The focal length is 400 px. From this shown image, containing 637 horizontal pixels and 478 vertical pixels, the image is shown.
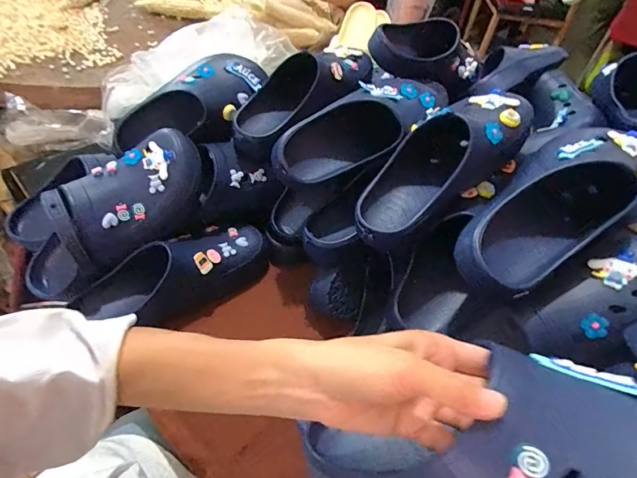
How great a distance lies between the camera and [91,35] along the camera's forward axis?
1.087 metres

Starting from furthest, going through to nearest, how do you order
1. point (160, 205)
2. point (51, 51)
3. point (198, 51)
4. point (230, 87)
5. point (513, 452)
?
point (51, 51) > point (198, 51) > point (230, 87) > point (160, 205) > point (513, 452)

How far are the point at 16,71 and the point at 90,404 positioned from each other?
1029 millimetres

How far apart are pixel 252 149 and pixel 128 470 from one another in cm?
46.7

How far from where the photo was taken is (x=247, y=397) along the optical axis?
27.8 cm

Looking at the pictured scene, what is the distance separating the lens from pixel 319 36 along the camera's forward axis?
1.040 meters

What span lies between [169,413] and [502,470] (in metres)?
0.430

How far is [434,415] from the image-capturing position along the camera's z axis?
0.260 metres

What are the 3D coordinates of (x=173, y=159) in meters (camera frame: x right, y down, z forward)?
(-0.201, -0.111, 0.556)

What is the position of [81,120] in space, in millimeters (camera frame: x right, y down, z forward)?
(-467, -234, 787)

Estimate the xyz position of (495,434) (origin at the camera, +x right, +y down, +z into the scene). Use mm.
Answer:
(99, 109, 223)

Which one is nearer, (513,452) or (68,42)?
(513,452)

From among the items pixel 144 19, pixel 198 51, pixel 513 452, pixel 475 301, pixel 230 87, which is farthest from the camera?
pixel 144 19

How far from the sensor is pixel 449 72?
0.734 meters

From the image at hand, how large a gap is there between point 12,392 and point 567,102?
2.727ft

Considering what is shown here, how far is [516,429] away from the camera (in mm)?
224

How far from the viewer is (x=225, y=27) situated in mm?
809

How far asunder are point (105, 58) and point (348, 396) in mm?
1186

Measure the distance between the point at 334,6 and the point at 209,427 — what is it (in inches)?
52.96

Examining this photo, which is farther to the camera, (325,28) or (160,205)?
(325,28)

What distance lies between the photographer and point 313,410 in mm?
253

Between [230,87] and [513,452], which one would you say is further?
[230,87]

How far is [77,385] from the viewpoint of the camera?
291mm
